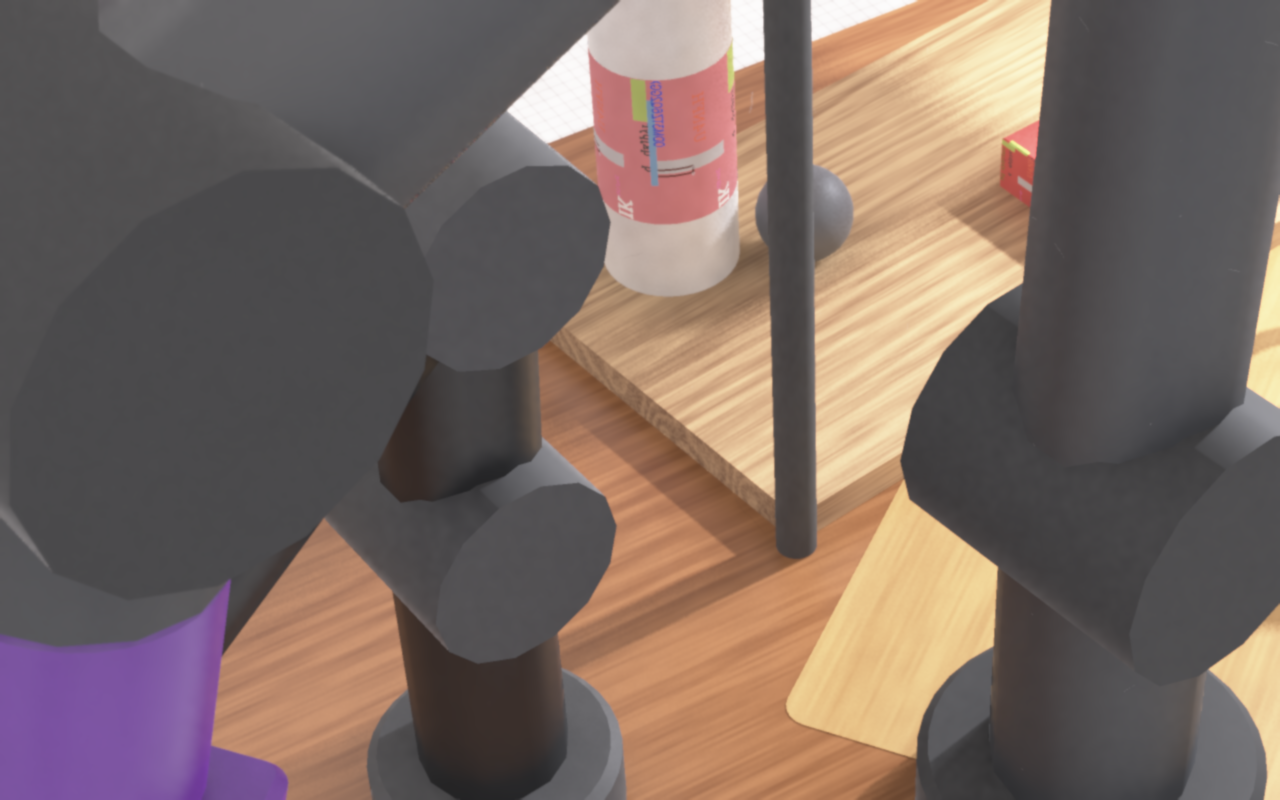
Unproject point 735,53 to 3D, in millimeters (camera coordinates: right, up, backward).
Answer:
(96, 350, -2830)

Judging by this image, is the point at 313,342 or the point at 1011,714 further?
the point at 1011,714

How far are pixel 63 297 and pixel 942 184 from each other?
812mm

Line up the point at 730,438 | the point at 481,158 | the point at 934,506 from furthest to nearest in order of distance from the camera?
the point at 730,438, the point at 934,506, the point at 481,158

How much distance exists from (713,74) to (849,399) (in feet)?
0.47

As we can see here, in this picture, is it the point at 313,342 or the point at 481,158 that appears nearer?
the point at 313,342

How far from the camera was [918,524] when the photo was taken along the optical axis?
1.12 m

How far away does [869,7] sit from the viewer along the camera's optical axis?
9.440 feet

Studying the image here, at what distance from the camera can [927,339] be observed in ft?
3.88

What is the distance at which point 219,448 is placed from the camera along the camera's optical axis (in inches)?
20.83

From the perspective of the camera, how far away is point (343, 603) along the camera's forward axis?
1107 millimetres

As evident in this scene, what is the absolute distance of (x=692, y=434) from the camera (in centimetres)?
114.8

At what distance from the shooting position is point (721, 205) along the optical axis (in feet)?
3.90

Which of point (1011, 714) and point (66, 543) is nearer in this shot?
point (66, 543)

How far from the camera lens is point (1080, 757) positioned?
3.080 feet

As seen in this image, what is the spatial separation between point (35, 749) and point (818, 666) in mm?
525

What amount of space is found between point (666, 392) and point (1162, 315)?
38.4 centimetres

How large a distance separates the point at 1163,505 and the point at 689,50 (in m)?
0.36

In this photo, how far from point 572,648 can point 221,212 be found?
60.1 cm

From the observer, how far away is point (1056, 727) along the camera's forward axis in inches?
36.75

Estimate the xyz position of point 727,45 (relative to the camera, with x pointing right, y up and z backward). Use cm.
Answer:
(3.6, 14.5, -114.4)

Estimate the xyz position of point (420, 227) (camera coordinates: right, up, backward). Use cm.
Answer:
(-6.2, 4.9, -79.6)

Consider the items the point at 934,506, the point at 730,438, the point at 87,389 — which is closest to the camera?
the point at 87,389
